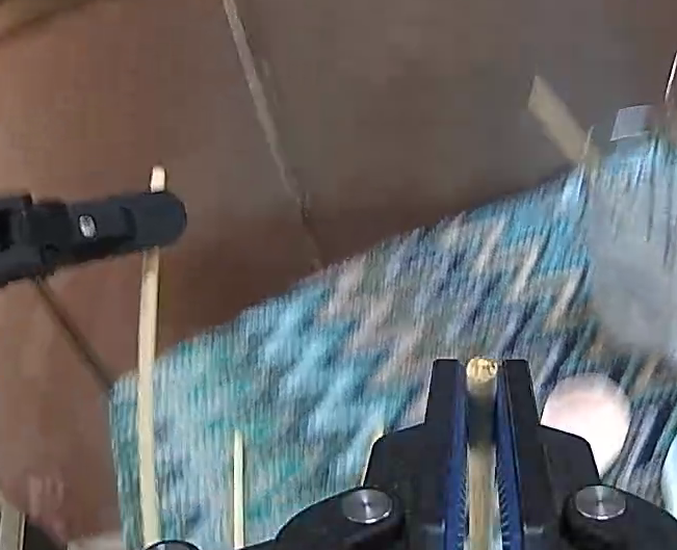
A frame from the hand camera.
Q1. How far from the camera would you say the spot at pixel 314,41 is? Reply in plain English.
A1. The spot at pixel 314,41 has a depth from the camera of 44.0 centimeters.

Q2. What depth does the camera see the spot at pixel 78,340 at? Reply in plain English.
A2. The spot at pixel 78,340 is at a depth of 59.2 centimeters.

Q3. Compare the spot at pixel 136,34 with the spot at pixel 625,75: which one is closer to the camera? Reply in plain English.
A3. Of the spot at pixel 136,34 and the spot at pixel 625,75, the camera is closer to the spot at pixel 136,34.

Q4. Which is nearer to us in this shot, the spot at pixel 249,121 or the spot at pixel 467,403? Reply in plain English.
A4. Between the spot at pixel 467,403 and the spot at pixel 249,121, the nearer to the camera turns out to be the spot at pixel 467,403.

